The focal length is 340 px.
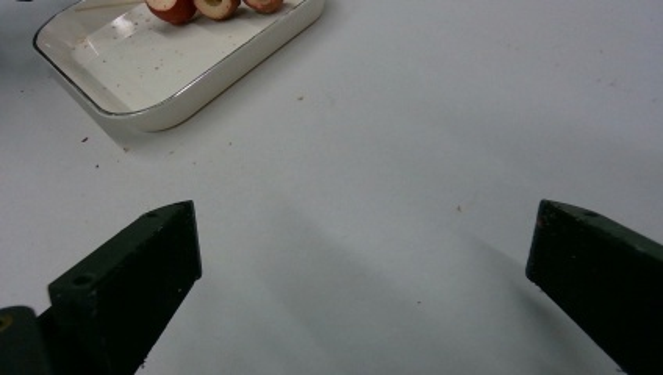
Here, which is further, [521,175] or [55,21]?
[55,21]

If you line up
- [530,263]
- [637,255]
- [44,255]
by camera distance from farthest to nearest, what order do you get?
[44,255]
[530,263]
[637,255]

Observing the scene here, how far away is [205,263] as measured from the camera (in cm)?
12.6

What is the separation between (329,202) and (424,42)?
0.10 meters

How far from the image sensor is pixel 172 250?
0.252 feet

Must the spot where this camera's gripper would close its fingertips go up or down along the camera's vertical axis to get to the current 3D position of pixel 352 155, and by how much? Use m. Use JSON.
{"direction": "up", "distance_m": 0.020}

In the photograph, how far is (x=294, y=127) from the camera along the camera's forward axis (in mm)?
157

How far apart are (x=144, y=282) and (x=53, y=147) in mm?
161

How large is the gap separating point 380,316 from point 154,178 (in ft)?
0.38

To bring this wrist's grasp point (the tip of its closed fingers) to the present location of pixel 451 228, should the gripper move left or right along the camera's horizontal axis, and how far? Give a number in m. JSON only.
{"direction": "right", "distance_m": 0.033}

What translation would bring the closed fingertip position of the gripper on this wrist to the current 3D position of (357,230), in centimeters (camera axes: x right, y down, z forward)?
(0.1, 0.9, 1.0)

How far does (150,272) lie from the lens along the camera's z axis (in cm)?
6.9

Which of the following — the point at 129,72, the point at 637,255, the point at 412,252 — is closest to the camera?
the point at 637,255

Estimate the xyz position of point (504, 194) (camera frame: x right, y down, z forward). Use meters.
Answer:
(0.062, 0.003, 0.121)

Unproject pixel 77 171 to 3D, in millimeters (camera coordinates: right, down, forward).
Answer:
(-124, -8, 165)

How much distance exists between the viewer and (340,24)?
0.644 feet

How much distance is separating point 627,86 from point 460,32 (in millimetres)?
76

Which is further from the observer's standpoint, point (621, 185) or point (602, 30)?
point (602, 30)

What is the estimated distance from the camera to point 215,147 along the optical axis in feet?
0.52

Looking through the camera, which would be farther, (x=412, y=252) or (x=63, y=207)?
(x=63, y=207)

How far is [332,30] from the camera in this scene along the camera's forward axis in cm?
19.4

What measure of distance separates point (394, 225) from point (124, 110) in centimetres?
15.6

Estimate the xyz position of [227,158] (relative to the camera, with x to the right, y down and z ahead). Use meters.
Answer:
(-0.047, -0.013, 0.153)

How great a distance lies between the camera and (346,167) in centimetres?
13.9

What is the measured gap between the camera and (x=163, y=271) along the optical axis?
7.3 centimetres

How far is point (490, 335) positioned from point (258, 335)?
2.75 inches

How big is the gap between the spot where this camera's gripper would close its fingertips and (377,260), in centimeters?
2.0
